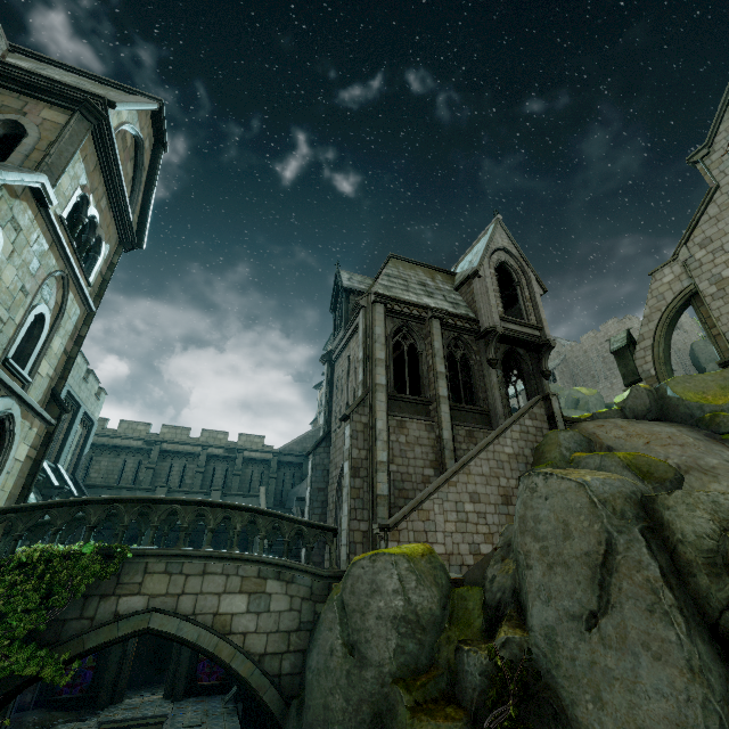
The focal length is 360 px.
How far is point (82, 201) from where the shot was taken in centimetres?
1244

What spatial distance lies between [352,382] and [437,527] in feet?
30.6

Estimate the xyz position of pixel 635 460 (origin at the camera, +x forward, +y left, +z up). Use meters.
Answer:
(11.96, -8.88, -3.16)

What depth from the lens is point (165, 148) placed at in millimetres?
17172

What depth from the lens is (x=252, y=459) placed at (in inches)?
1225

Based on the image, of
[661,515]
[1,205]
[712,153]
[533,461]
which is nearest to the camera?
[661,515]

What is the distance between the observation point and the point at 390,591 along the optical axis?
784 centimetres

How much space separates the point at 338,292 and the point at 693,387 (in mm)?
20144

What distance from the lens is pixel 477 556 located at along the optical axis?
12367 mm

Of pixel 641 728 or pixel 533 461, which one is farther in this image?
pixel 533 461

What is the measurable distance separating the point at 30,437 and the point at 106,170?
9513 mm

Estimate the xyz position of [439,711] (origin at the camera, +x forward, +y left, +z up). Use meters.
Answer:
(6.26, -1.28, -5.95)

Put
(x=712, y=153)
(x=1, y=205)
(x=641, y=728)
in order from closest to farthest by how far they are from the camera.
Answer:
1. (x=641, y=728)
2. (x=1, y=205)
3. (x=712, y=153)

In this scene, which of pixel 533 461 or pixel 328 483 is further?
pixel 328 483

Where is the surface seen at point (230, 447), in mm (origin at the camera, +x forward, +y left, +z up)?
(30672, 11262, -6949)

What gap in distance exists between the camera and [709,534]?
5.50 metres

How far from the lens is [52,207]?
10594mm

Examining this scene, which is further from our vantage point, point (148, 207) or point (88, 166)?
point (148, 207)

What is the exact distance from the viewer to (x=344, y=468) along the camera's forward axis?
15.1 metres

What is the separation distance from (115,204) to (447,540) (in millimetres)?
17726

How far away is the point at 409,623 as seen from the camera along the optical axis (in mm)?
7496

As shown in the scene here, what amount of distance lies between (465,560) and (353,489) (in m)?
4.64

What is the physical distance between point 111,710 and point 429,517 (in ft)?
66.1
